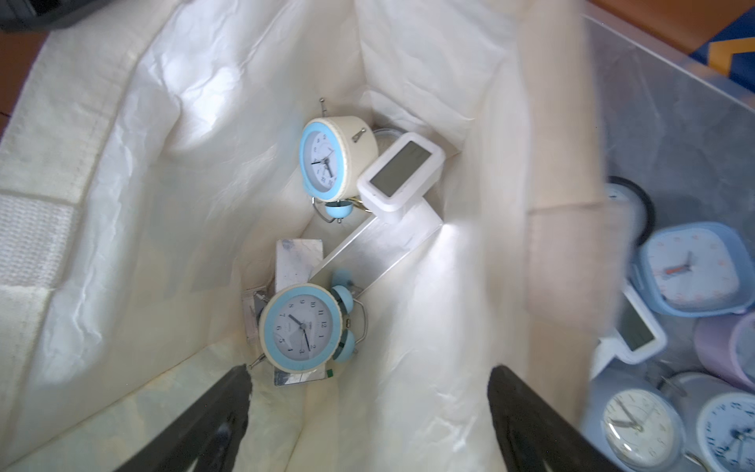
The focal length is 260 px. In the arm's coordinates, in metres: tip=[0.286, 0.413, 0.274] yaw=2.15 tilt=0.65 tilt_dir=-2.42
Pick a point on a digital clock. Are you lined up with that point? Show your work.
Digital clock: at (402, 171)
Spot straight below the gripper: (391, 316)
Offset right in the picture ≈ 0.014 m
Offset up in the picture ≈ 0.135 m
Picture right, in the arm's axes = (cos(yaw), sin(yaw)) = (cos(2.15), sin(2.15)) = (-0.547, 0.837)
Picture up, in the arm's axes = (-sin(yaw), cos(yaw)) = (-0.837, -0.547)
Move = offset right × picture right + offset up × picture up = 0.014 × (-0.547, 0.837) + 0.135 × (-0.837, -0.547) = (-0.121, -0.062) m
Goal = tip + move = (0.286, 0.413) + (-0.121, -0.062) = (0.165, 0.351) m
Distance to move = √((-0.121)² + (-0.062)²) = 0.136 m
Lined up (within 0.02 m)? 0.136 ≥ 0.02, so no
